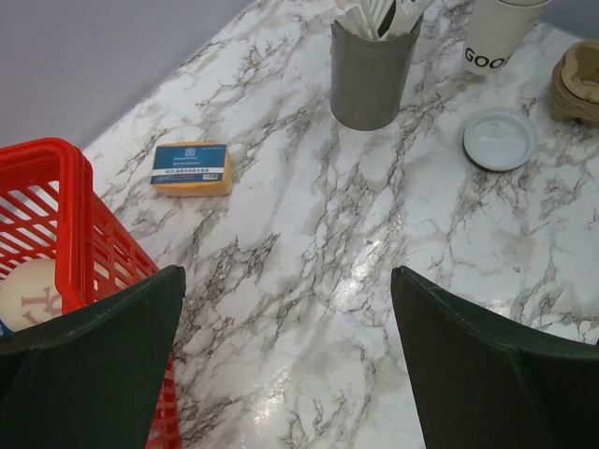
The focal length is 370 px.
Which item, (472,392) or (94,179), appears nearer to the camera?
(472,392)

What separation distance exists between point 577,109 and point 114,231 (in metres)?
0.575

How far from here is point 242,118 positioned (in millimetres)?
566

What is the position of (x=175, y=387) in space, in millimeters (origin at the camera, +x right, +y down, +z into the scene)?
(-147, 185, 423)

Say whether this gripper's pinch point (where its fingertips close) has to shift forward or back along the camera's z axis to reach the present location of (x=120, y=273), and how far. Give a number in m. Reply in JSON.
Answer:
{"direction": "forward", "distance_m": 0.173}

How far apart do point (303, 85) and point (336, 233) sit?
25.8cm

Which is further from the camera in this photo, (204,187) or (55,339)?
(204,187)

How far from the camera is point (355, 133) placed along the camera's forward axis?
543 millimetres

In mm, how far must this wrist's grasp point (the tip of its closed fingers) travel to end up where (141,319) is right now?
58

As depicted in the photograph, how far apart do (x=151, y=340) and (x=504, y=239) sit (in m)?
0.467

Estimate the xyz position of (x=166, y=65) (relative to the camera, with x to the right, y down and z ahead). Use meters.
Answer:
(-0.226, -0.271, 0.605)

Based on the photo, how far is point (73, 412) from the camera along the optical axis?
7.8cm

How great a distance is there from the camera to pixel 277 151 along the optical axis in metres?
0.539

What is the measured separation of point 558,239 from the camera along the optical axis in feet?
1.516

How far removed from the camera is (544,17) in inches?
24.38

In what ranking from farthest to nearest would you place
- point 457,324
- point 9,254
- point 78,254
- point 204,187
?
point 204,187, point 9,254, point 78,254, point 457,324

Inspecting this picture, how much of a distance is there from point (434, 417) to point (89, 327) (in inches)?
3.74

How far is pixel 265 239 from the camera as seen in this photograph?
19.17 inches

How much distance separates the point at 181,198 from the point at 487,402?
49.7 centimetres

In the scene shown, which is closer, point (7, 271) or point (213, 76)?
point (7, 271)

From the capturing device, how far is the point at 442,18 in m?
0.622

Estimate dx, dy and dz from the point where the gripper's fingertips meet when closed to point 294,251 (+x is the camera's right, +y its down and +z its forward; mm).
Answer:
(-4, 10, 329)

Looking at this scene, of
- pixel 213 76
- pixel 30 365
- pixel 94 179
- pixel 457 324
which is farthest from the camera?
pixel 213 76

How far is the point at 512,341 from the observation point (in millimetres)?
74

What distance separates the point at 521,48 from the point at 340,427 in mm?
627

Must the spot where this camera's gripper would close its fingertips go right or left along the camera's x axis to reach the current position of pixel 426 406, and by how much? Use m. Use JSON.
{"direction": "right", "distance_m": 0.044}

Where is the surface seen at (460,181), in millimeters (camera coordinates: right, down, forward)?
(217, -65, 502)
